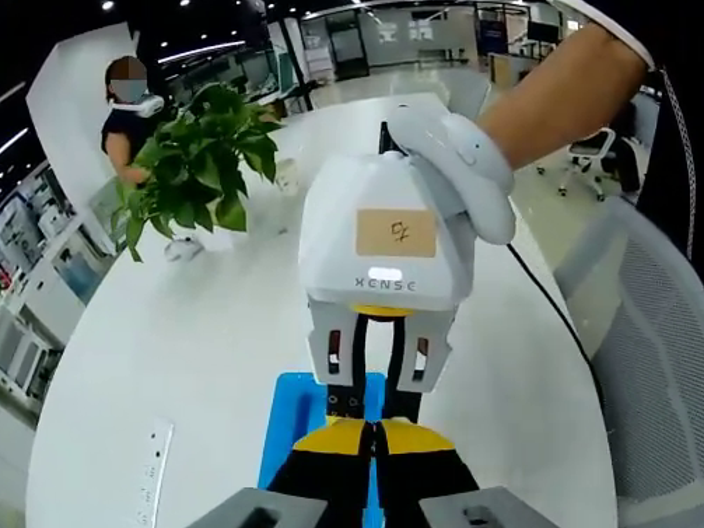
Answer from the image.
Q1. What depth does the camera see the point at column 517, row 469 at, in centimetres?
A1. 21.2 centimetres

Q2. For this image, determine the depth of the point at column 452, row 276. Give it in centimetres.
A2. 9.2 centimetres

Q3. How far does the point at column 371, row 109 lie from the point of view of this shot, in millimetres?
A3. 1237 millimetres

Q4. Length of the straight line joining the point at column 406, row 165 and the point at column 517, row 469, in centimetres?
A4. 30.5 centimetres

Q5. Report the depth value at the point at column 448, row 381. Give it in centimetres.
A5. 30.8 centimetres

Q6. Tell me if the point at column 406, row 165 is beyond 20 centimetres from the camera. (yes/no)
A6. no

